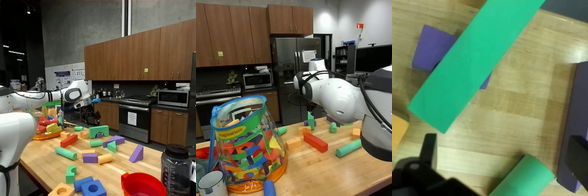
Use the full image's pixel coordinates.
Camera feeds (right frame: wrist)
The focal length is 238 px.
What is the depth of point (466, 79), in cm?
18.3
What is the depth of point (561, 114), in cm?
29.4
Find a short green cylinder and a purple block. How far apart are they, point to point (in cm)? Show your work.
Short green cylinder: pixel (523, 181), depth ~ 25.7 cm
Purple block: pixel (433, 48), depth ~ 21.5 cm
Gap in the image plane ~ 16.1 cm
Depth gap = 25.7 - 21.5 = 4.2 cm
Distance = sqrt(gap in the image plane**2 + depth gap**2) = sqrt(16.1**2 + 4.2**2) = 16.6 cm
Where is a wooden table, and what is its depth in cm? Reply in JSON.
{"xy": [520, 106], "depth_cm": 28.1}
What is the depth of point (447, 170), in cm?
27.4
